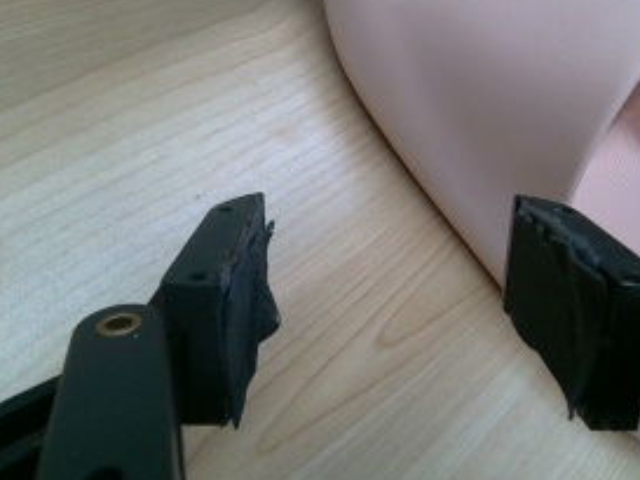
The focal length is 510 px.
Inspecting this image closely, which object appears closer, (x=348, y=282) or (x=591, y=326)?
(x=591, y=326)

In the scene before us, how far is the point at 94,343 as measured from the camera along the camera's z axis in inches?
2.66

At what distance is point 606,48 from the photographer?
14.1 centimetres

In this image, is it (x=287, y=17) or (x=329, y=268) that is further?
(x=287, y=17)

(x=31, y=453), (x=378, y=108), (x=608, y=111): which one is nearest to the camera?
(x=31, y=453)

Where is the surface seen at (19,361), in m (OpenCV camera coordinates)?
(-0.076, 0.031, 0.130)

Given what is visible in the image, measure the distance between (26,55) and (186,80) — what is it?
0.05 meters

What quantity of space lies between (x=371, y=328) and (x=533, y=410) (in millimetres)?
67

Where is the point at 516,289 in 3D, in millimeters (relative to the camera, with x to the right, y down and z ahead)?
(39, 10, 99)

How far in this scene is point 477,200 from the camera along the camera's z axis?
0.17 m

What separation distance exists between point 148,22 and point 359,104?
0.264 feet

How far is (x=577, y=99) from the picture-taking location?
14.2 centimetres

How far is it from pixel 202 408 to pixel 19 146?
110mm

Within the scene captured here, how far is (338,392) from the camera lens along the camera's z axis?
15.5 cm

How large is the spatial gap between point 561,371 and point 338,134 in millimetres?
123

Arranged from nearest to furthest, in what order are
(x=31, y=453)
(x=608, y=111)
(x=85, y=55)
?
1. (x=31, y=453)
2. (x=608, y=111)
3. (x=85, y=55)

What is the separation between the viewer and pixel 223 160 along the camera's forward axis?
167mm

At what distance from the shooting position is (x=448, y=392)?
16.8cm

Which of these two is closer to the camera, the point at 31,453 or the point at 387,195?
the point at 31,453

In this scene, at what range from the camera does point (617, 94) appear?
0.448ft

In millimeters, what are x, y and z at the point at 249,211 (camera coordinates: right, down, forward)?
(-13, -5, 97)

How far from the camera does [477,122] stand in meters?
0.16

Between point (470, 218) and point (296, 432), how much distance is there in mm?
91
